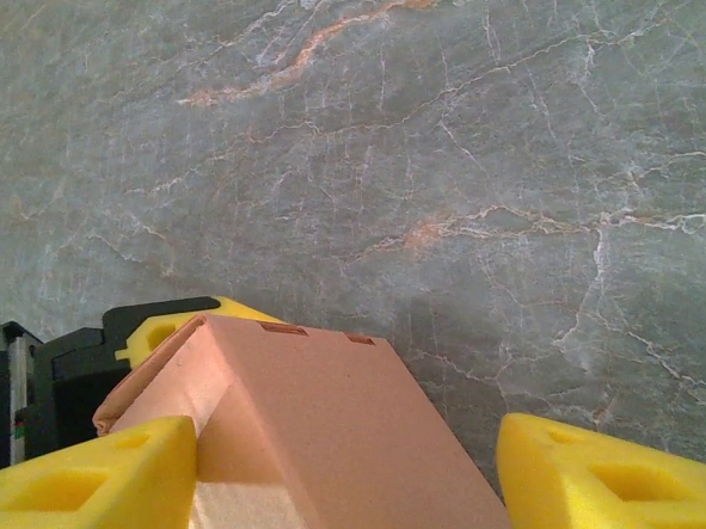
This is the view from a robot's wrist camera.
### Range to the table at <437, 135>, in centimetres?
18.3 centimetres

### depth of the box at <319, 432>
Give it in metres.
0.100 metres

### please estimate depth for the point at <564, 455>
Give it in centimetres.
7.3 centimetres

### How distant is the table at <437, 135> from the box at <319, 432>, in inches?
5.0 inches

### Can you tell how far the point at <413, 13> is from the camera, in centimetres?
19.5 centimetres

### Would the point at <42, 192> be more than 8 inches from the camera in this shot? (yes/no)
yes

